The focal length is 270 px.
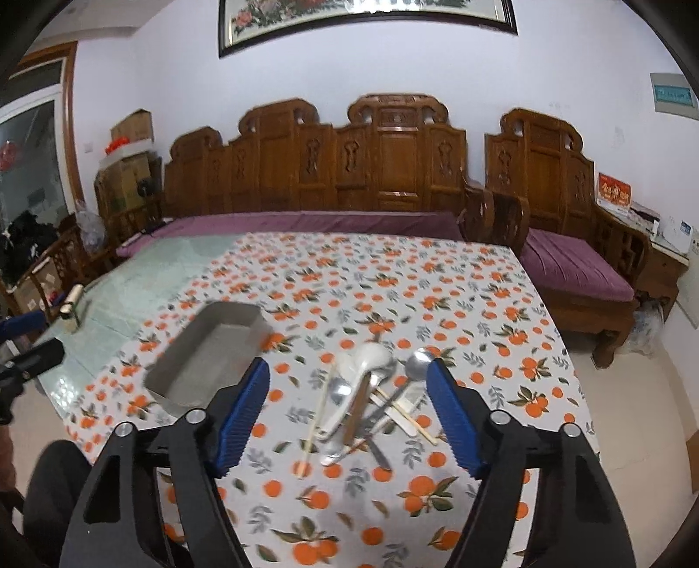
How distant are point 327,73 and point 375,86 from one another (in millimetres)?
286

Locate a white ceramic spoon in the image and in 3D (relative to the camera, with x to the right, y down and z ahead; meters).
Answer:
[371,362], at (0.031, 0.090, 0.349)

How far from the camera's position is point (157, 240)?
0.954 m

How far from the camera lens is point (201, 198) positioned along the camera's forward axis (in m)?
1.594

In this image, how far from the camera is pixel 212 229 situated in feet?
4.374

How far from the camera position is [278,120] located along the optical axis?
1288 millimetres

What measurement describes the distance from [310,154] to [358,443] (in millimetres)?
1434

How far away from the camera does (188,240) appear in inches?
35.39

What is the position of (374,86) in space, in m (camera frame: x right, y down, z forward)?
(0.139, -1.100, 1.105)

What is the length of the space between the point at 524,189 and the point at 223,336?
144.1 centimetres

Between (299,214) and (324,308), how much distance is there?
3.298 feet

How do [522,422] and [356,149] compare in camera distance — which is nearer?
[522,422]

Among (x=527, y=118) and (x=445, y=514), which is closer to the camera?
(x=445, y=514)

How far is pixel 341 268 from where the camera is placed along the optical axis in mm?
616

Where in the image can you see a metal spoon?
(417, 365)

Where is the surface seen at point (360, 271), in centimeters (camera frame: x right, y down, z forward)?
(2.8, -5.1, 59.8)

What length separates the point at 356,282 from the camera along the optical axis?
1.848ft

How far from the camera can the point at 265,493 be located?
0.220m

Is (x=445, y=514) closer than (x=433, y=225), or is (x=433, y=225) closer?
(x=445, y=514)
